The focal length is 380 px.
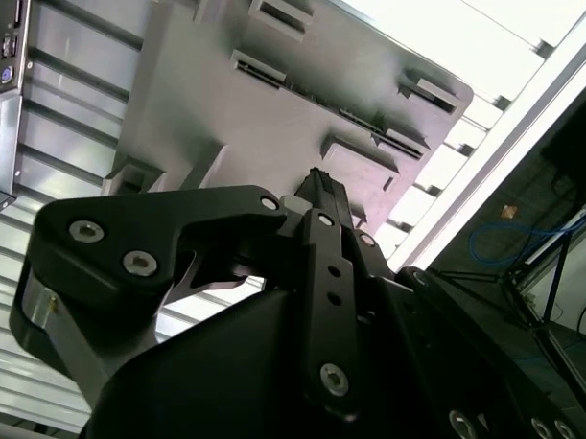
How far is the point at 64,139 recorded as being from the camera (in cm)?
29.6

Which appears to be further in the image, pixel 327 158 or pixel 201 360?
pixel 327 158

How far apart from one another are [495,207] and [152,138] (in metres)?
1.22

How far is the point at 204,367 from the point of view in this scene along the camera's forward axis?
0.07m

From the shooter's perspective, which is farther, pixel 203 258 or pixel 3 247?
pixel 3 247

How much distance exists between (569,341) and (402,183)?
1513mm

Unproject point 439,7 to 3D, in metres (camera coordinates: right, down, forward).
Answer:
(0.093, -0.134, 0.237)

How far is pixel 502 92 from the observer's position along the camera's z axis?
0.26 m

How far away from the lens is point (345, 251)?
0.13m

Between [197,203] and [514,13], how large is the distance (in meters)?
0.25

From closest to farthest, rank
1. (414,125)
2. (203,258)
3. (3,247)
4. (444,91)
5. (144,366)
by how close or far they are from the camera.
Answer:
(144,366)
(203,258)
(444,91)
(414,125)
(3,247)

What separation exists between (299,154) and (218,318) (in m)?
0.22

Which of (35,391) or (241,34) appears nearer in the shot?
(241,34)

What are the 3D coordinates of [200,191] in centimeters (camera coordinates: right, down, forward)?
(-2.6, -0.8, 10.8)

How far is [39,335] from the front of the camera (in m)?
0.08

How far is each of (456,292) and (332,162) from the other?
132.4 centimetres

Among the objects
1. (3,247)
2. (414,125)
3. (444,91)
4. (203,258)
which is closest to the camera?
(203,258)

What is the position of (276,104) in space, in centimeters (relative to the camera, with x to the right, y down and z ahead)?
(-1.1, -8.1, 26.8)

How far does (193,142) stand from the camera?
0.29 m

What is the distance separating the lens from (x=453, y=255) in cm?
133.6

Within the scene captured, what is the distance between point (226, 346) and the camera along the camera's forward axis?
7.1 centimetres

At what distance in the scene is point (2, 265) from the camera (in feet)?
1.21

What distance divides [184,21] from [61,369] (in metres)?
0.23
